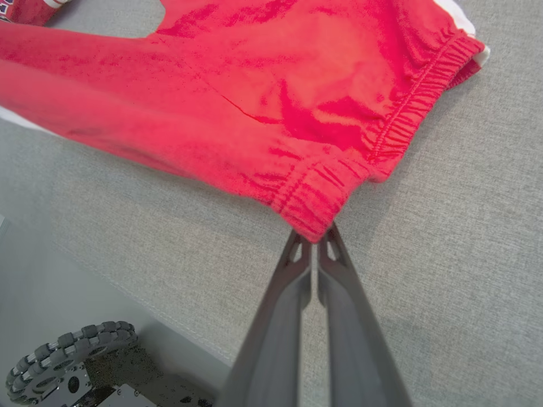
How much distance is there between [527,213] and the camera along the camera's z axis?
143mm

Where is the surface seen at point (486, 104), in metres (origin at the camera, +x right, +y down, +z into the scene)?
(0.141, -0.066, 0.165)

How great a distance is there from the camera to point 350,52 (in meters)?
0.19

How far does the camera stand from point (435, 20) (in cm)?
15.4

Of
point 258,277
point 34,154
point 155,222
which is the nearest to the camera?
point 258,277

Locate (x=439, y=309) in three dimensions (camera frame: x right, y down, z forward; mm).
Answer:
(99, 63, 153)

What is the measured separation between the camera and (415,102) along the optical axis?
0.504 feet

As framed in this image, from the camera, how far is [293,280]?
77 mm

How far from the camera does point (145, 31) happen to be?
1.008 feet

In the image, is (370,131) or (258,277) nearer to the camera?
(370,131)

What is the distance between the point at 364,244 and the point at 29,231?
0.37 meters

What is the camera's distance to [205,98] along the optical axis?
214 millimetres

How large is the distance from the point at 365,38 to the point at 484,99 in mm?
93

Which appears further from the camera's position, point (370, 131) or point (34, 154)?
point (34, 154)

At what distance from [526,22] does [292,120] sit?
0.18m

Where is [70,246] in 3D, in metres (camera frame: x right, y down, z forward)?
(-0.199, 0.043, 0.296)

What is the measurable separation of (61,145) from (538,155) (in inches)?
16.51

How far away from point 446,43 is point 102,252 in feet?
1.05

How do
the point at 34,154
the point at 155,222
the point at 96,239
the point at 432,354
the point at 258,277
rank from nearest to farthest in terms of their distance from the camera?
the point at 432,354, the point at 258,277, the point at 155,222, the point at 96,239, the point at 34,154

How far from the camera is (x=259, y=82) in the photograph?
0.695ft

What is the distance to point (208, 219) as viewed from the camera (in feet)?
0.73

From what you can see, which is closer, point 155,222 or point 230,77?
point 230,77

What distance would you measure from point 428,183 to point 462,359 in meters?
0.10
